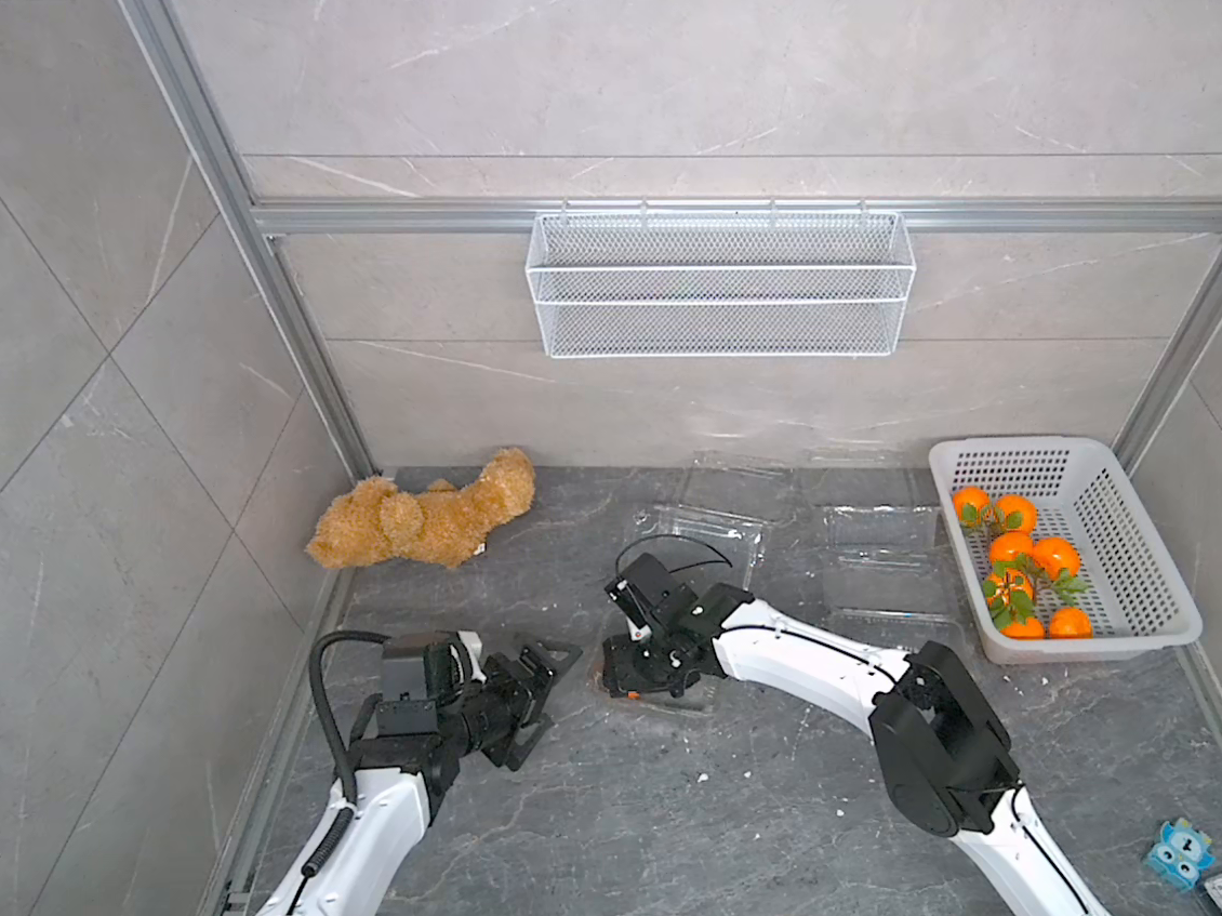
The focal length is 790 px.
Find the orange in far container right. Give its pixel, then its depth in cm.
(1065, 622), 98.4 cm
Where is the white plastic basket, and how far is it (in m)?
(1057, 553), 1.048 m
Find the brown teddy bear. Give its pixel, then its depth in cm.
(380, 518), 98.8 cm
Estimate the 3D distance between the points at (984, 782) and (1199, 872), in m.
0.406
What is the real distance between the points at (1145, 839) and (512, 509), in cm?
84.0
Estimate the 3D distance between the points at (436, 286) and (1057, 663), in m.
0.935
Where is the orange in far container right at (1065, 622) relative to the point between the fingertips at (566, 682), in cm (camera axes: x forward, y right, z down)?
12.3, 60.2, -5.3
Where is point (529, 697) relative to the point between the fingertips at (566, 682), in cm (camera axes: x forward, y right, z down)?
-11.1, -1.5, -0.7
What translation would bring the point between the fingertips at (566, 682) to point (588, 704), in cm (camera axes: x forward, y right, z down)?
11.4, 0.8, 4.8
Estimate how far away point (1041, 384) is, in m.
1.149
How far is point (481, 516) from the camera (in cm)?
103.0
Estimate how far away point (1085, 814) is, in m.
0.894
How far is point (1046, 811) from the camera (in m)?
0.902
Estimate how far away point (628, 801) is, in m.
0.904
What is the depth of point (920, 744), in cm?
59.4
